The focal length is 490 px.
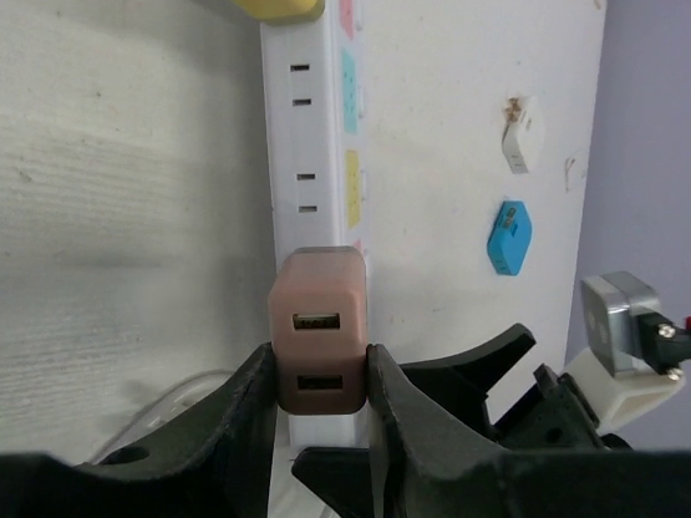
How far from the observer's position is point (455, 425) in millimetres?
85

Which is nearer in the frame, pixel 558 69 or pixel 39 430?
pixel 39 430

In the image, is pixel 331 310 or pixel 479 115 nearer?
pixel 331 310

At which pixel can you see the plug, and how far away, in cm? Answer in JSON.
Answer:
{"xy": [319, 340], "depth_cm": 12.8}

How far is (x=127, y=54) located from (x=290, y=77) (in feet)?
0.210

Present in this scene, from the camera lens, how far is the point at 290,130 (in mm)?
191

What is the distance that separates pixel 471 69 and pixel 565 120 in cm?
25.8

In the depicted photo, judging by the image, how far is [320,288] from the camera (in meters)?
0.126

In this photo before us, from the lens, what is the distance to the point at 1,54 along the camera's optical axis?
0.521ft

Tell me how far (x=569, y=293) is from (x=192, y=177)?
61.7 cm

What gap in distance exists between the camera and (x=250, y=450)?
0.090 m

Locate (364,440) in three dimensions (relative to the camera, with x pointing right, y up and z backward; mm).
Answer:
(9, -85, -224)

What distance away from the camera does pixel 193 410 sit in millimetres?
94

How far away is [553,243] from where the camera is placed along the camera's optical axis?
604 millimetres

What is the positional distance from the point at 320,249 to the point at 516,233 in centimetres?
34.9

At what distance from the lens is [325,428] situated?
0.703ft

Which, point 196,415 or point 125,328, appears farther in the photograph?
point 125,328

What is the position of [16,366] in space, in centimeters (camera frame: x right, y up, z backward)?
(-11.5, -3.8, -16.9)
